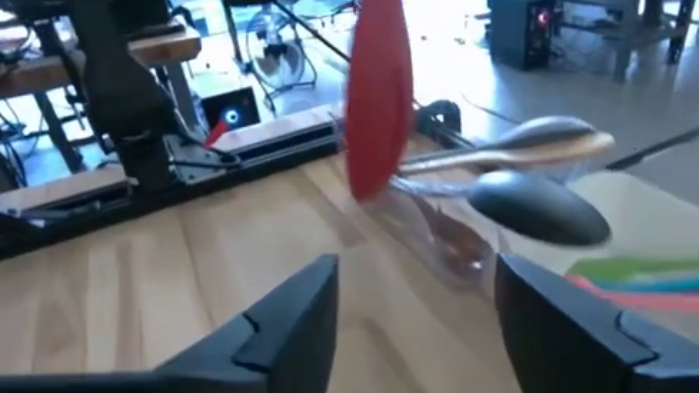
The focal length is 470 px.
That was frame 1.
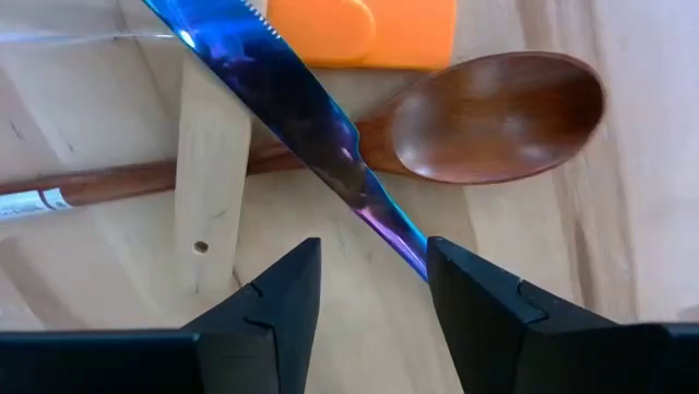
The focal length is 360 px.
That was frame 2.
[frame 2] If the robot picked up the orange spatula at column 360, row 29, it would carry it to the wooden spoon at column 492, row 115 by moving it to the right in the frame.
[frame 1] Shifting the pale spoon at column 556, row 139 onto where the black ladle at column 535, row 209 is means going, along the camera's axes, 2.1 inches to the left, 2.2 inches down and 4.1 inches back.
